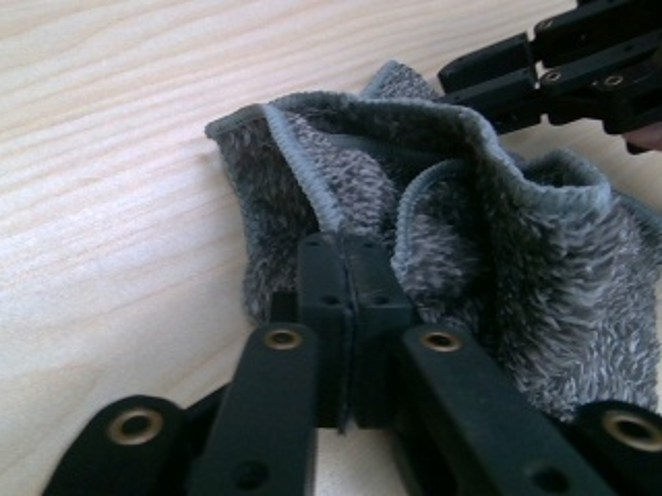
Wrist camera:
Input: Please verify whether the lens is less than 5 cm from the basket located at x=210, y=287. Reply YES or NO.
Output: not found
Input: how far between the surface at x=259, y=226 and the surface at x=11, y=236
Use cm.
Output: 7.5
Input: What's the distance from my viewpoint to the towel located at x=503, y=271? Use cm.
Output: 11.7
